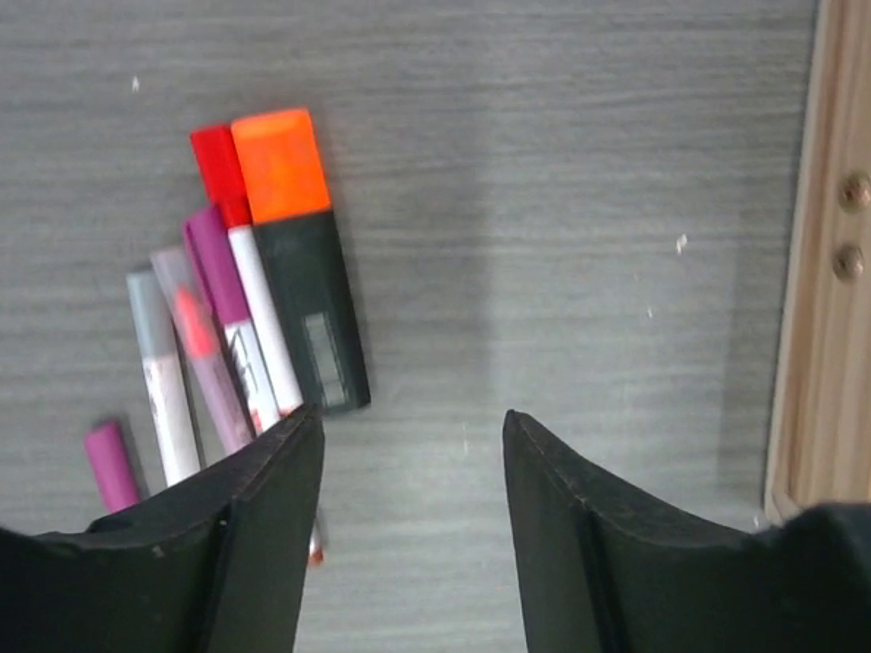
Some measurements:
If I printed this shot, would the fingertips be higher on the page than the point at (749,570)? Yes.
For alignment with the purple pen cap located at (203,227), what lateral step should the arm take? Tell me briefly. Just about 2.8 inches to the left.
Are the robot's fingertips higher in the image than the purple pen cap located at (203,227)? No.
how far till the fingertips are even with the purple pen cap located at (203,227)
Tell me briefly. About 2.9 inches.
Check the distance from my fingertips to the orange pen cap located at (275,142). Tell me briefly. Looks like 4.0 inches.
